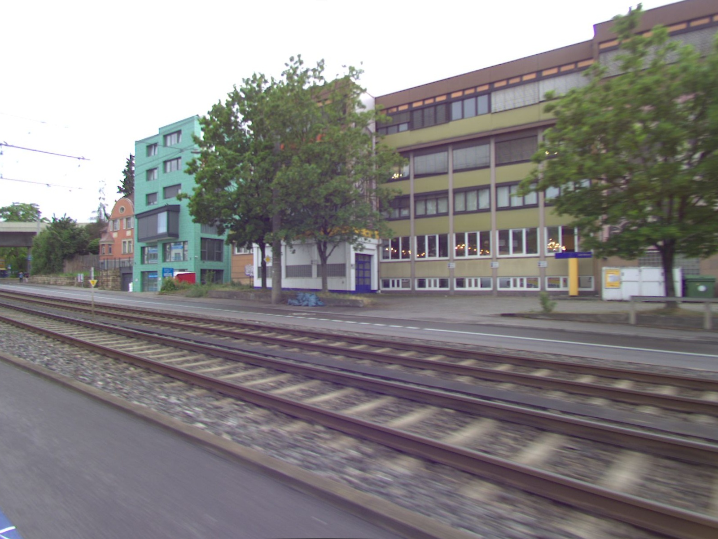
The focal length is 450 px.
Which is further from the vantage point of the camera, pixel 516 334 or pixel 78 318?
pixel 78 318

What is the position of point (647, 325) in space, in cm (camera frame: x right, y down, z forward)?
(959, 181, 1577)

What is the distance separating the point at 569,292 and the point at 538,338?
19774mm

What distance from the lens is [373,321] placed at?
18.0 m

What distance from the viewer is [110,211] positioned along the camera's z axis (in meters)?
71.2

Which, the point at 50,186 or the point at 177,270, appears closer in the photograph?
the point at 50,186

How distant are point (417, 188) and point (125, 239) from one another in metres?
45.7

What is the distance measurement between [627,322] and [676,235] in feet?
10.5

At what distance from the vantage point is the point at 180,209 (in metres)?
46.7

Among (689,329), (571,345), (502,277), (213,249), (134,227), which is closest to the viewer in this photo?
(571,345)

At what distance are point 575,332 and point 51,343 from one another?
1462cm

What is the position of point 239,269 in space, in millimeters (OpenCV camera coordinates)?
(-12328, 22, 45363)

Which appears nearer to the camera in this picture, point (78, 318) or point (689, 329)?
point (689, 329)

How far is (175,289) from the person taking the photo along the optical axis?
38972mm

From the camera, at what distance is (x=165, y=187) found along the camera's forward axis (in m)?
48.3

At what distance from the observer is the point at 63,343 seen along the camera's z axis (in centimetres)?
982

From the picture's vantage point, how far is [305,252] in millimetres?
35799

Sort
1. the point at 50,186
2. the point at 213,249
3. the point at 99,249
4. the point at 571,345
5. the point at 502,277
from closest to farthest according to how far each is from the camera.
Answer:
the point at 571,345, the point at 50,186, the point at 502,277, the point at 213,249, the point at 99,249

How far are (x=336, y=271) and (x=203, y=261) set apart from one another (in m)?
19.4

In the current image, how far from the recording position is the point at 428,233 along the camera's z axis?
35.4 m

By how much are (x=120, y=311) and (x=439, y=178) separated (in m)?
24.6

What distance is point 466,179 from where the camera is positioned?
1338 inches

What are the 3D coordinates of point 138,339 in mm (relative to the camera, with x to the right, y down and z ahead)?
(-5407, 1665, 10591)
